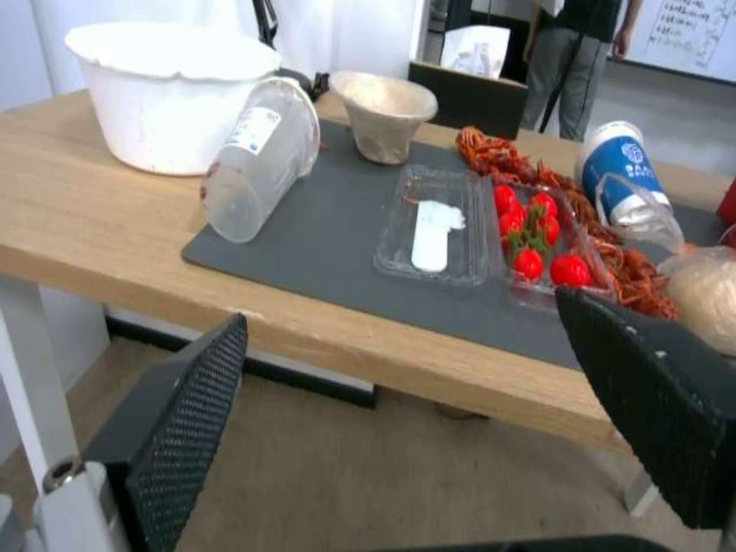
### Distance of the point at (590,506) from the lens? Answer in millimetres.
1113mm

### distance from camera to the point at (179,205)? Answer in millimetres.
385mm

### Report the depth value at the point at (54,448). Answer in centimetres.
63.1cm

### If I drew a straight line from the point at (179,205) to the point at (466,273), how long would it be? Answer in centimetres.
29.2cm

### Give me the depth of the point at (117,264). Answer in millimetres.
305mm

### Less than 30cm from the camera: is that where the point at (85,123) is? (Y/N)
N

